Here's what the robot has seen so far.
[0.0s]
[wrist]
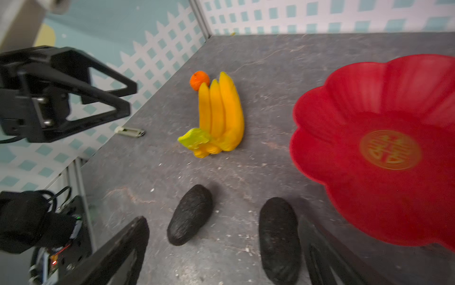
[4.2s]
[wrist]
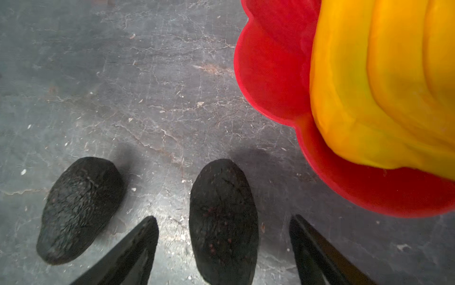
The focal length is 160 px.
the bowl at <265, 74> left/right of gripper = right
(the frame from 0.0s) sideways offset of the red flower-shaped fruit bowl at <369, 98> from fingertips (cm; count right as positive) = 24.6
